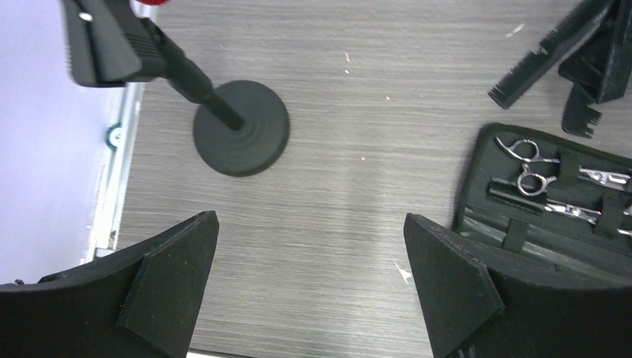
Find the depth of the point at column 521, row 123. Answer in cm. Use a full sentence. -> Along the camera's viewing axis, the point at column 521, row 123 is 33.7 cm out.
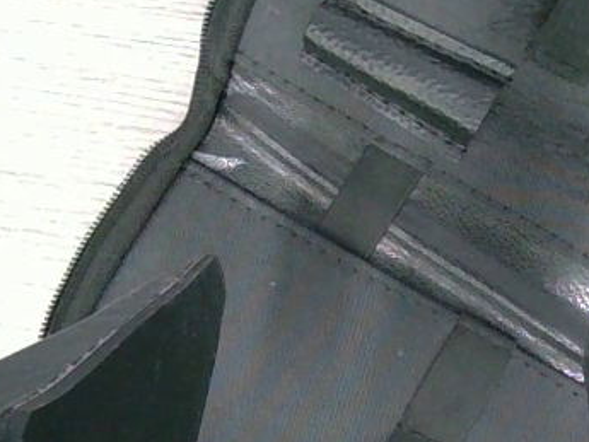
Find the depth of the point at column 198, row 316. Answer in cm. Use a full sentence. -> Along the camera's viewing axis, the point at column 198, row 316 is 15.0 cm out.
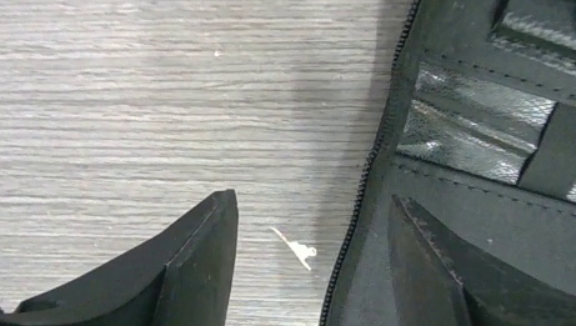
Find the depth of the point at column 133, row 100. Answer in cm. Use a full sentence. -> Along the camera's viewing axis, the point at column 133, row 100 is 19.2 cm out.
